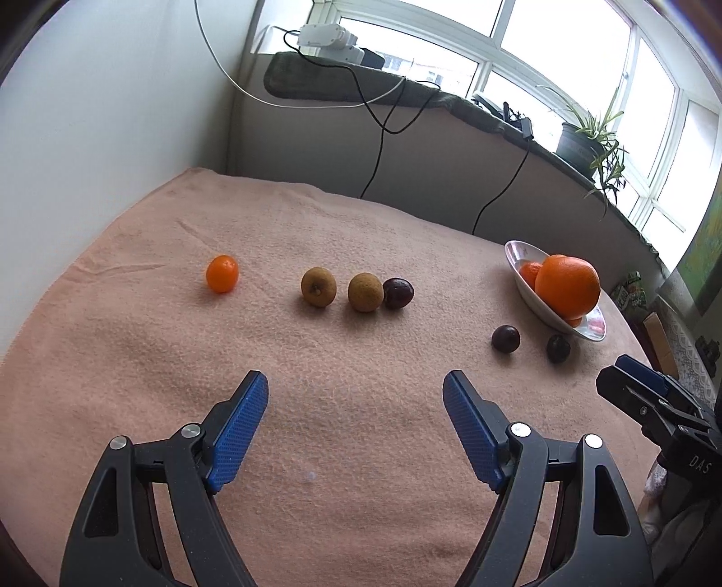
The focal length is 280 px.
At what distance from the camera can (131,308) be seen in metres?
0.140

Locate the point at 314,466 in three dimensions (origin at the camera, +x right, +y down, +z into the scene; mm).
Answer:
(-19, 79, 113)

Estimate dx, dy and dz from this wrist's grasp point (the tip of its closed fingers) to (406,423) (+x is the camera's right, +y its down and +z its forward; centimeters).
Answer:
(2.9, 3.4, 1.2)

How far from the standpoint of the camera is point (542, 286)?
0.238m

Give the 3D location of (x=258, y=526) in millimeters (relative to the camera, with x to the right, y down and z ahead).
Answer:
(-41, 97, 84)

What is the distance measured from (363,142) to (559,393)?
17.64 inches

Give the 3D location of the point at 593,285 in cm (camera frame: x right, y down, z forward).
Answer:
(23.0, -1.5, 19.4)

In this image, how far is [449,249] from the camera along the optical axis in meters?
0.316

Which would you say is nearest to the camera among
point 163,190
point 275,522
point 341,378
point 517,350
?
point 275,522

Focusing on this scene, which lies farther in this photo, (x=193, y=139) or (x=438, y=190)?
(x=438, y=190)

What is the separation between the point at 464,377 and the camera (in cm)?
10.4

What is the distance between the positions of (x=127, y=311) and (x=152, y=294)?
2.4cm

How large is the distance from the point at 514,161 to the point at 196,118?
550mm

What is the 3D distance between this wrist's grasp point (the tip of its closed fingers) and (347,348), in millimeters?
46

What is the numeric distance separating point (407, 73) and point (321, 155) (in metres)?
0.924

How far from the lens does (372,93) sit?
1.173 ft

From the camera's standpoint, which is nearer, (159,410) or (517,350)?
(159,410)

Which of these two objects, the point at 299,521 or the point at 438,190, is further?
the point at 438,190

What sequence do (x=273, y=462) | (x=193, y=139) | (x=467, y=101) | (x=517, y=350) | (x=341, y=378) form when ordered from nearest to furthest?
(x=273, y=462)
(x=341, y=378)
(x=517, y=350)
(x=193, y=139)
(x=467, y=101)

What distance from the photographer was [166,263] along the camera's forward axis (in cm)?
18.2

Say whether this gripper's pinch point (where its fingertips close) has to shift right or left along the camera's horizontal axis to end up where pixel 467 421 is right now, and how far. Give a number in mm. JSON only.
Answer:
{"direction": "right", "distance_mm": 40}

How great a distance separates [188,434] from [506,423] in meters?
0.100

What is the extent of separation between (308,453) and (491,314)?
0.208 metres

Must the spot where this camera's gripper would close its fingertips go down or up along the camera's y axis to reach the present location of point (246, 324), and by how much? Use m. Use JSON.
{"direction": "up", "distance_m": 0.020}

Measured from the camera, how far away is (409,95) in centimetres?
36.0

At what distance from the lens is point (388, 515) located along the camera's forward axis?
0.330ft

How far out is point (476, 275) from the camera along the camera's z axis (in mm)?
287
